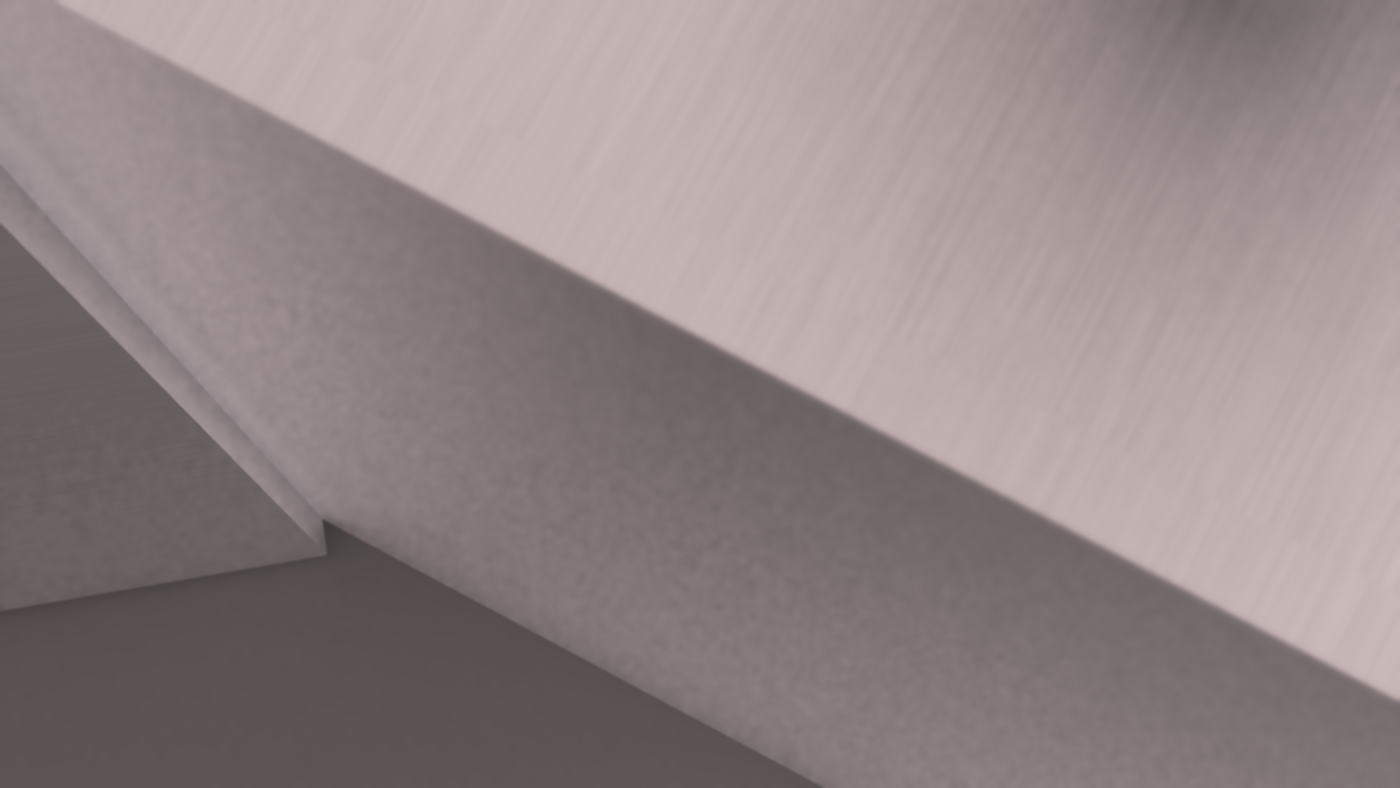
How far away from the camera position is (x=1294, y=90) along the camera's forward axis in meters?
0.241

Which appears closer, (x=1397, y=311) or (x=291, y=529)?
(x=1397, y=311)

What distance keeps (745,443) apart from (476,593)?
37.8 centimetres

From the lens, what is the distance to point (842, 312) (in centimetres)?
23.6

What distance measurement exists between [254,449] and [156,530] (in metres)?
0.043

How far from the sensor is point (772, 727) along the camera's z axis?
57.3cm

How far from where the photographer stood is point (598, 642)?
597mm

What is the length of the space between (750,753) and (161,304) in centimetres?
28.1

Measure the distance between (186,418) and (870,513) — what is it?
243 millimetres

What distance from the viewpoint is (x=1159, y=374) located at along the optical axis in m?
0.236

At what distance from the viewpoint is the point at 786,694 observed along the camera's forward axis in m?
0.492

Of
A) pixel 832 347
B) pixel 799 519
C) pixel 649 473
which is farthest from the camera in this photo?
pixel 649 473

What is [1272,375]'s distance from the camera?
236 millimetres

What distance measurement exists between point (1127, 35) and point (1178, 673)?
68 millimetres

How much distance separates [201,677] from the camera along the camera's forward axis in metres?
0.665

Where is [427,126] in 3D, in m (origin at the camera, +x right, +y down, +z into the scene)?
(-0.024, -0.024, 0.240)

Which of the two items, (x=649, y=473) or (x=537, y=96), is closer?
(x=537, y=96)

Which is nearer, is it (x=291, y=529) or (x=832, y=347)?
(x=832, y=347)

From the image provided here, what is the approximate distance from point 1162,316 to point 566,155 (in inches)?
2.16

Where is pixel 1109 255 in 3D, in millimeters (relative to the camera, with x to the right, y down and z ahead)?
(36, -12, 238)

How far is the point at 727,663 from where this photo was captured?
49.4 centimetres

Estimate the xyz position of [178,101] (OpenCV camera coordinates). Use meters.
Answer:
(-0.050, -0.028, 0.257)

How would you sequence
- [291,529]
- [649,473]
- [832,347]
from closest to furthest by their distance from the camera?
[832,347] → [649,473] → [291,529]
